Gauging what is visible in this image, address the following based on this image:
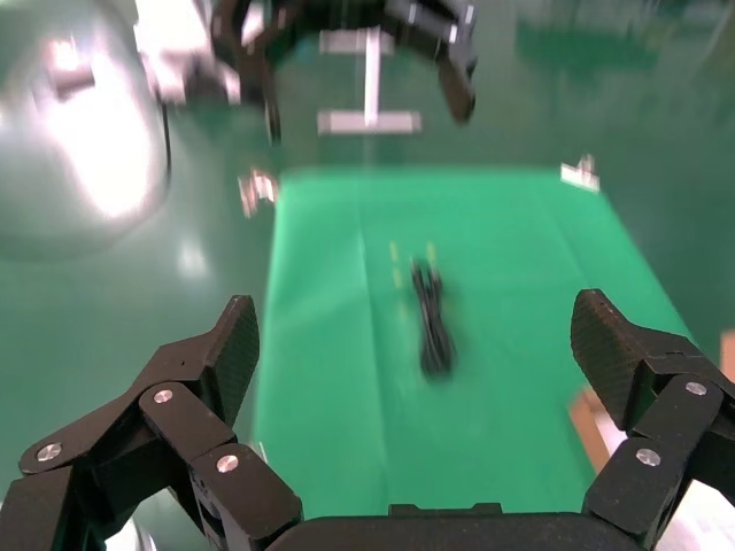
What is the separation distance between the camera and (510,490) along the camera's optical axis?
50.5 centimetres

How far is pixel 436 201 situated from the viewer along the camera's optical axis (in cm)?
80.7

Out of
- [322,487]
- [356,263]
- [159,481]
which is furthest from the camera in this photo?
[356,263]

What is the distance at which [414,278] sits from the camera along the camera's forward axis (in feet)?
2.261

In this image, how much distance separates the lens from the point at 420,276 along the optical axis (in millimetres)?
691

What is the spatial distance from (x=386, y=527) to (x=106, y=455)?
0.187 ft

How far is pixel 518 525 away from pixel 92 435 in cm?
7.5

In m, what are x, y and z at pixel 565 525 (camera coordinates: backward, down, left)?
(-0.065, 0.033, -0.026)

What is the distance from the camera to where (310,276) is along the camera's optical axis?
2.227 feet

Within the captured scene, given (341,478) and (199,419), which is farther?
(341,478)

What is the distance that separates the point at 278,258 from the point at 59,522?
0.629m

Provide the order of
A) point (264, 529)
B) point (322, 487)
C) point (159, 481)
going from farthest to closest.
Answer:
point (322, 487)
point (159, 481)
point (264, 529)

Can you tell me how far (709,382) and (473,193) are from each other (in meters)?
0.755

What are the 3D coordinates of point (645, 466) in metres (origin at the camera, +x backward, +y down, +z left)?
(-0.076, 0.030, -0.043)

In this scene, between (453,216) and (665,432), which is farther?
(453,216)

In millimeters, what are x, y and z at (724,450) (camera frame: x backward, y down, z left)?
(-92, 33, -68)

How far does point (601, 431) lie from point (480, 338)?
17.3 cm

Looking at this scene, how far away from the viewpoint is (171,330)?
60.7cm

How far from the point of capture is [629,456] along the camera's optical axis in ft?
0.257

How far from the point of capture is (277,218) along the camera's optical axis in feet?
2.456

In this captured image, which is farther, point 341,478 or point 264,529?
point 341,478

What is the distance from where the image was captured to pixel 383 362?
59.8 centimetres

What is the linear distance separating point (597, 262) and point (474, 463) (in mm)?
388
